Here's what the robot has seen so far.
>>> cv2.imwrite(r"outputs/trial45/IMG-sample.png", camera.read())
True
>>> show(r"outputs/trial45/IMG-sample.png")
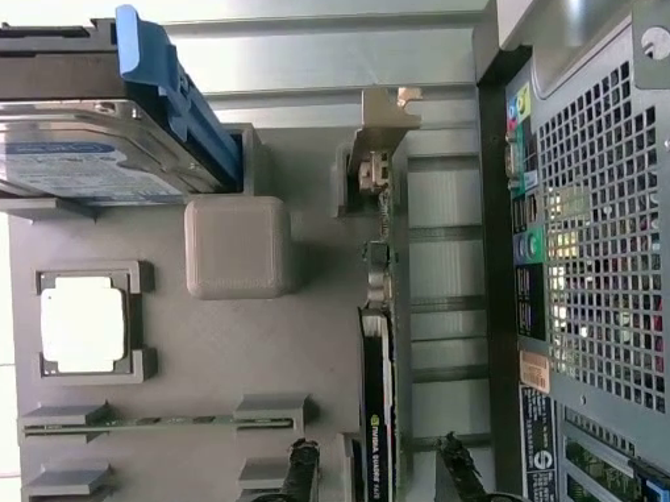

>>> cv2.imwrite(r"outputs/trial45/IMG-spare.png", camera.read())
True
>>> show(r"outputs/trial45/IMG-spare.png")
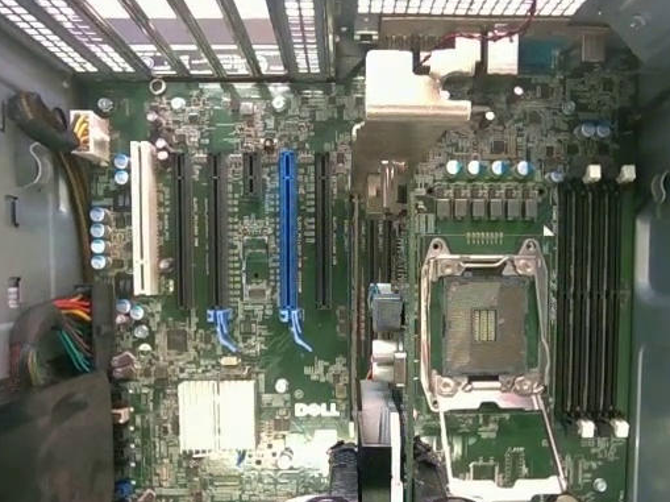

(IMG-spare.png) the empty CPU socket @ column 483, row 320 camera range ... 12.1 inches
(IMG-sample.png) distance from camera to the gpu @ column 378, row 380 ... 8.4 inches
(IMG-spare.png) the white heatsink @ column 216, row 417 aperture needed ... 1.8 inches
